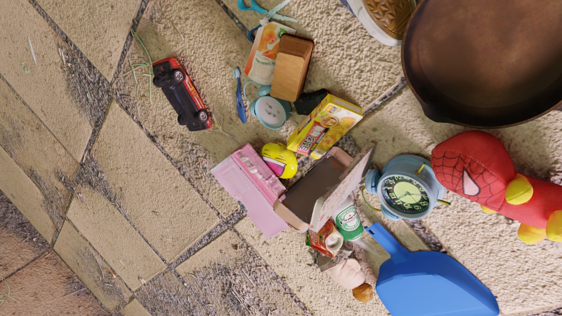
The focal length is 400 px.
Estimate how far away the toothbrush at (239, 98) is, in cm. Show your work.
Opposite edges: (235, 67), (243, 123)
Real span across the line of sight ≈ 12.2 cm
Span in the image = √((243 − 235)² + (123 − 67)²) = 57 px
Depth = focal length × real span / span in the image = 400 × 12.2 / 57 = 85.6 cm
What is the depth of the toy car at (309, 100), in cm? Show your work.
Opposite edges: (297, 114), (323, 88)
Real span across the line of sight ≈ 7.0 cm
Span in the image = √((323 − 297)² + (114 − 88)²) = 37 px
Depth = focal length × real span / span in the image = 400 × 7.0 / 37 = 75.7 cm
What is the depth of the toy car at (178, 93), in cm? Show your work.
Opposite edges: (158, 60), (203, 129)
Real span across the line of sight ≈ 19.4 cm
Span in the image = √((203 − 158)² + (129 − 60)²) = 82 px
Depth = focal length × real span / span in the image = 400 × 19.4 / 82 = 94.6 cm
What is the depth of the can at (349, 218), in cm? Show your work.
Opposite edges: (341, 204), (355, 240)
Real span across the line of sight ≈ 8.2 cm
Span in the image = √((355 − 341)² + (240 − 204)²) = 39 px
Depth = focal length × real span / span in the image = 400 × 8.2 / 39 = 84.1 cm
